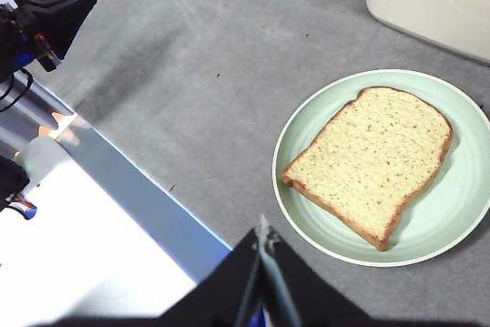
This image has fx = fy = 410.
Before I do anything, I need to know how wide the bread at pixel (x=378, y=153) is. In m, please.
0.110 m.
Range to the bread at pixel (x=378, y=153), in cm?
38.0 cm.
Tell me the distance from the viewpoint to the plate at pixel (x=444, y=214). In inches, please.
14.0 in.
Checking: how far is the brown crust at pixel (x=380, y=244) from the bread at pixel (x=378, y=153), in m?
0.085 m.
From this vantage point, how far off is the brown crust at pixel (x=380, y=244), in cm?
34.7 cm.
